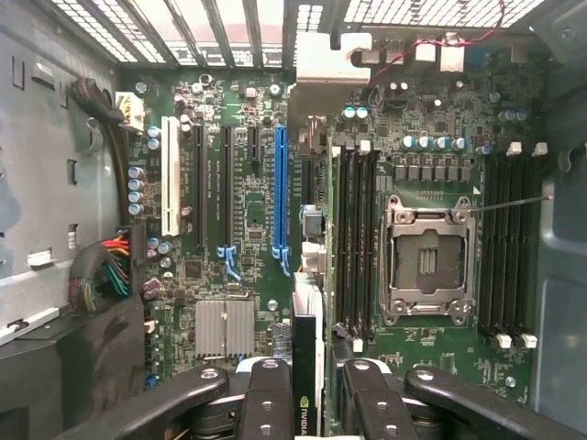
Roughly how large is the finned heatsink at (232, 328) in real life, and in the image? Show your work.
Real size ≈ 4.5 cm
Opposite edges: (194, 328), (254, 328)
Apparent size = 254 - 194 = 60 px
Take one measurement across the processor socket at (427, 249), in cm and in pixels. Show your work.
Real size ≈ 8.3 cm
Opposite edges: (427, 208), (427, 314)
Apparent size = 314 - 208 = 106 px
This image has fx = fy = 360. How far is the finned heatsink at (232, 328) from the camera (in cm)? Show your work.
Distance = focal length × real size / apparent size = 360 × 4.5 / 60 = 27.0 cm
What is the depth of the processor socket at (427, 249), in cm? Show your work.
Distance = focal length × real size / apparent size = 360 × 8.3 / 106 = 28.2 cm
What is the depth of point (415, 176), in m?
0.275
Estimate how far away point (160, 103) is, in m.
0.269
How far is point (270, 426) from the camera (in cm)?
7.4
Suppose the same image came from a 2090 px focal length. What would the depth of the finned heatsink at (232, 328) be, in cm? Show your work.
Distance = focal length × real size / apparent size = 2090 × 4.5 / 60 = 156.8 cm
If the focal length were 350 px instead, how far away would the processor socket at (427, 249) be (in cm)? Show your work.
Distance = focal length × real size / apparent size = 350 × 8.3 / 106 = 27.4 cm
